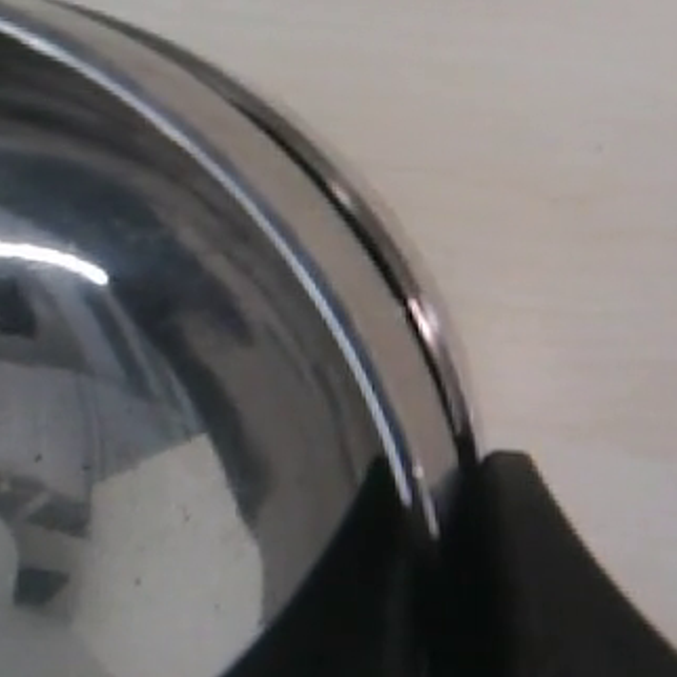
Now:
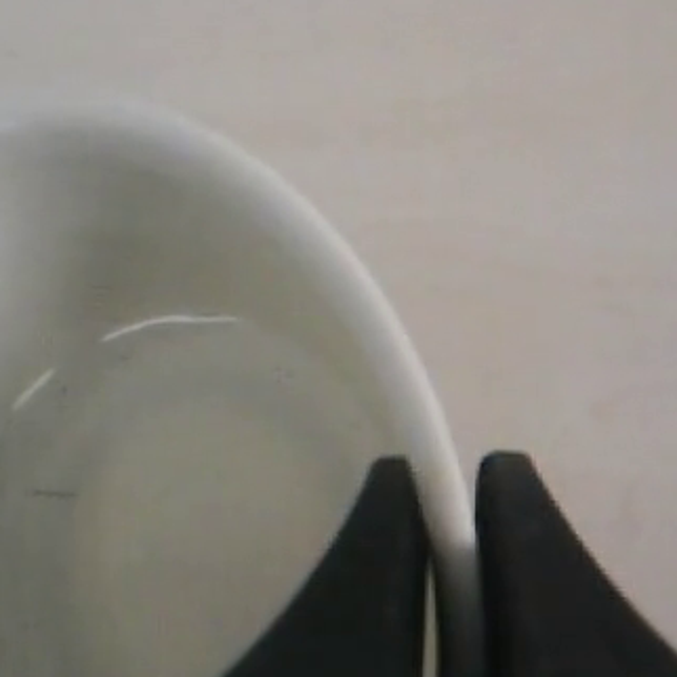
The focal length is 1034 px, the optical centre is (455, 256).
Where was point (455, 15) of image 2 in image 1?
out of view
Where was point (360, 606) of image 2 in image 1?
on the gripper
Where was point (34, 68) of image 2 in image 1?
out of view
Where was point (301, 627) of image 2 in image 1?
on the gripper
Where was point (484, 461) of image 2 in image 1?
on the gripper
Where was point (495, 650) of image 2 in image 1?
on the gripper
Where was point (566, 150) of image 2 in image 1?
out of view
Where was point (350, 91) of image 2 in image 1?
out of view
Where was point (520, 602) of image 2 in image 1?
on the gripper
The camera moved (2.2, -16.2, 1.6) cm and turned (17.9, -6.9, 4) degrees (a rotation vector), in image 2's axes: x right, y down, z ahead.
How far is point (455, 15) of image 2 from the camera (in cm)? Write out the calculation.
Same point in image 1: out of view, so can't triangulate
Depth by eye ≈ 21.6 cm
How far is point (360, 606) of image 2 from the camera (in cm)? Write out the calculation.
Same point in image 1: it moves with the camera, so can't triangulate
Depth by eye ≈ 8.4 cm
